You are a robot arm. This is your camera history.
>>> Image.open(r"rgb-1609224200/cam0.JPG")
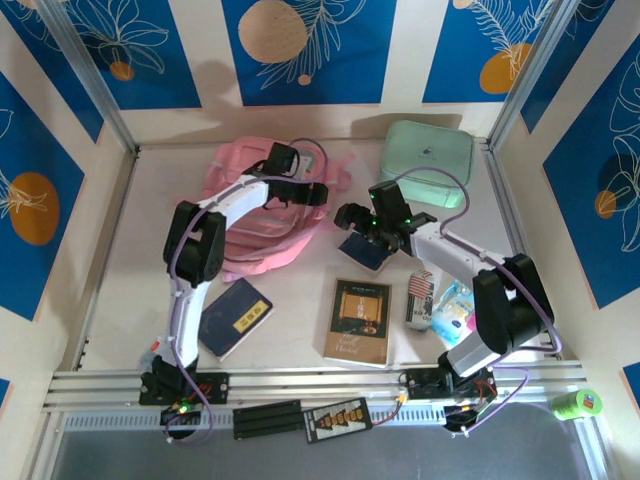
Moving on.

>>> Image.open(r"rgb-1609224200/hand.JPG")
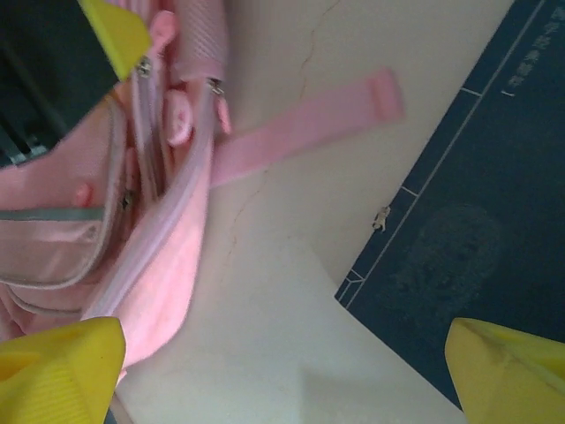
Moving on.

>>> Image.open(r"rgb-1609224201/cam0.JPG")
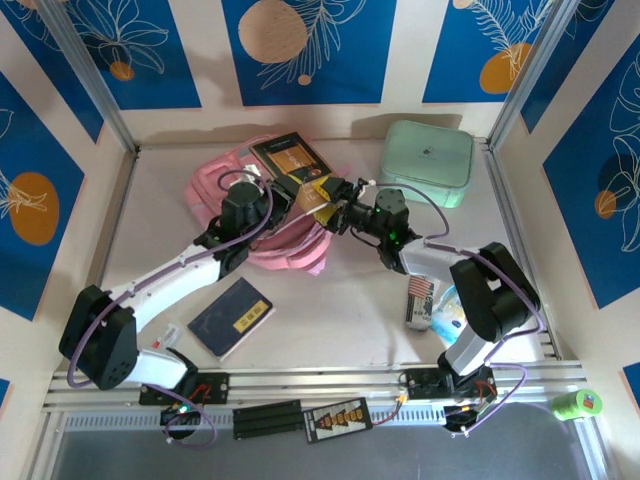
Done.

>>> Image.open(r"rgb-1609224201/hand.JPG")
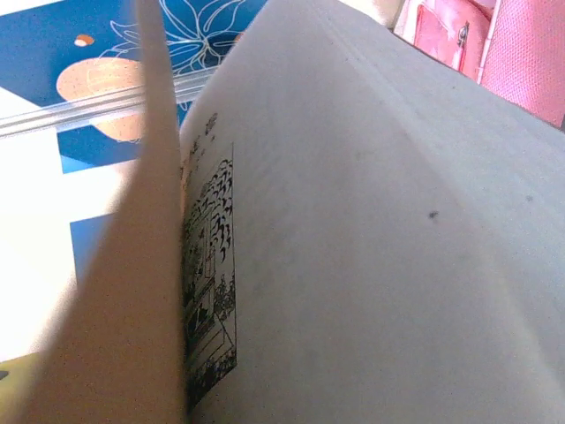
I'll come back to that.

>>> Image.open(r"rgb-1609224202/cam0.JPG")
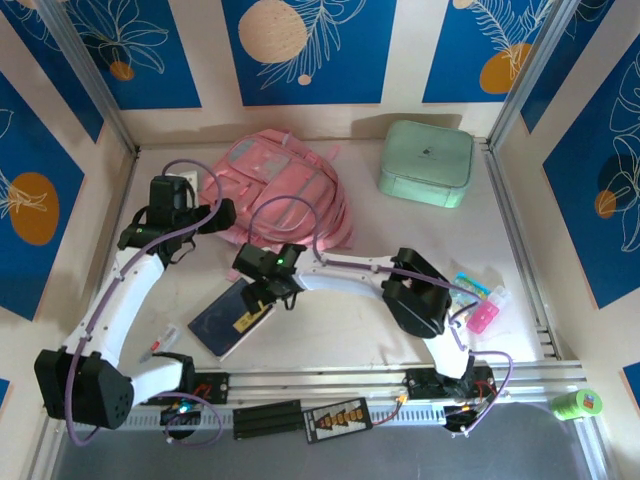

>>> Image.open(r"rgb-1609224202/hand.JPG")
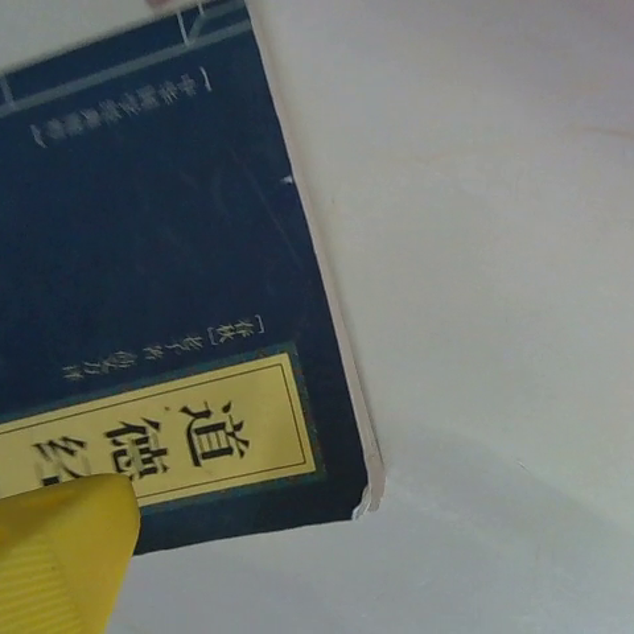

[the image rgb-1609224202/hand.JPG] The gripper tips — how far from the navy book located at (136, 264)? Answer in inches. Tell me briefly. 3.5 inches, roughly.
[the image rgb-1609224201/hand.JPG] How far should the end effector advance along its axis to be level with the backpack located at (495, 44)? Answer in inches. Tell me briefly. About 6.8 inches.
